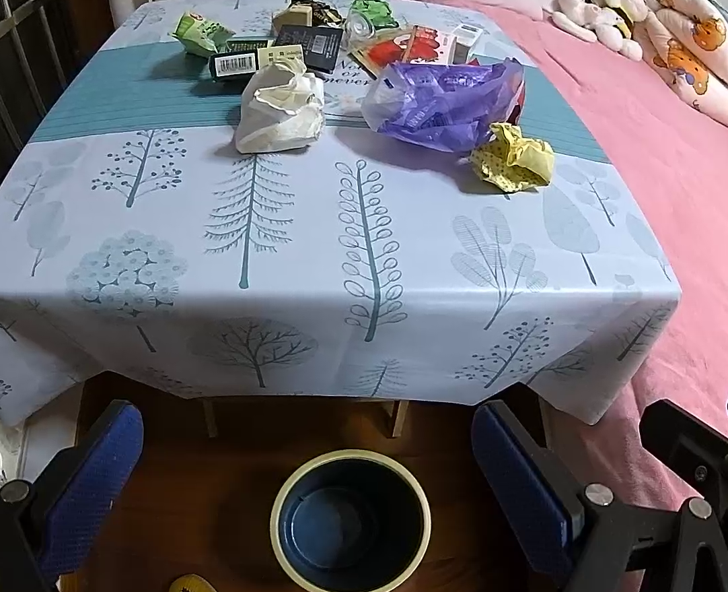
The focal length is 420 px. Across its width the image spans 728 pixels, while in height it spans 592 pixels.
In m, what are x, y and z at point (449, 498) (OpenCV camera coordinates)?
(0.191, 0.423, 0.792)

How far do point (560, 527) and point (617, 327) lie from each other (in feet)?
1.106

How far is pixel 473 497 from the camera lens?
80.1 cm

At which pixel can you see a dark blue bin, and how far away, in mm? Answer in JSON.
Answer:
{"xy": [350, 522], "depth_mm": 743}

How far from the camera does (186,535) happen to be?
2.188ft

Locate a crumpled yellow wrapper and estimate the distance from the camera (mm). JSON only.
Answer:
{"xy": [513, 157], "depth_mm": 312}

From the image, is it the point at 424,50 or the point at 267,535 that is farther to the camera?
the point at 267,535

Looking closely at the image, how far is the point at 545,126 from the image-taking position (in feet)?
1.370

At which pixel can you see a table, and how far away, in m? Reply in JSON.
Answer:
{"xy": [182, 307], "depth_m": 0.247}

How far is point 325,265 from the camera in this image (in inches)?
10.54

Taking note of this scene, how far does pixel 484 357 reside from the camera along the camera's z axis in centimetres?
34.8

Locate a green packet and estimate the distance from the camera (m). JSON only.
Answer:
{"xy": [199, 31], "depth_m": 0.342}

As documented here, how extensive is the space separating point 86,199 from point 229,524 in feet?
2.234

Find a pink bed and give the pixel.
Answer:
[707, 211]

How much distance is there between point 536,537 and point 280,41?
460 millimetres

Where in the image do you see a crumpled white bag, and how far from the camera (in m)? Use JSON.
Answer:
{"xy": [280, 111], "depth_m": 0.286}

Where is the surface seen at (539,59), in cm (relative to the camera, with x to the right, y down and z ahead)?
(46.9, -58.8, 86.8)

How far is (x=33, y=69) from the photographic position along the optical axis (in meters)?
0.530

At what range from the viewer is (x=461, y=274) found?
10.99 inches

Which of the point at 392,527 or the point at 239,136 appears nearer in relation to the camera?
the point at 239,136

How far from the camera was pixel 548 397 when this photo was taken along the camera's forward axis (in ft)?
1.498

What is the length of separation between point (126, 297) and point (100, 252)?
0.150 ft
